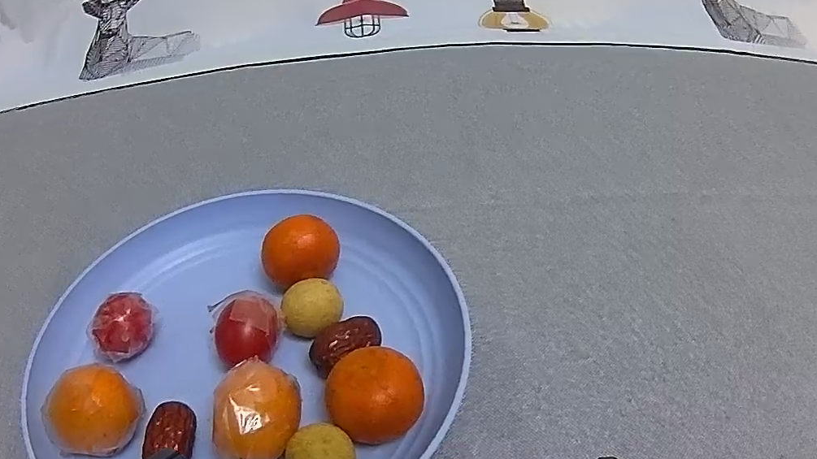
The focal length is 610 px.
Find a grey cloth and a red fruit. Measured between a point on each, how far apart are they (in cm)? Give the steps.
Grey cloth: at (771, 283), depth ≈ 28.6 cm
Red fruit: at (248, 323), depth ≈ 25.4 cm
Difference across the image ≈ 26.9 cm
Depth difference = 28.6 - 25.4 = 3.2 cm
Total distance = √(difference across the image² + depth difference²) = √(26.9² + 3.2²) = 27.1 cm
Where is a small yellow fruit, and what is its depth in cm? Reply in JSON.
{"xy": [320, 452], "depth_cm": 21.7}
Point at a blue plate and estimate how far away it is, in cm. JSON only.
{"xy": [184, 261], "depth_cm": 31.2}
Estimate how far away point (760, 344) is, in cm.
26.0
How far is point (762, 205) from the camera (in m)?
0.328
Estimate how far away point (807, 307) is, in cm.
27.2
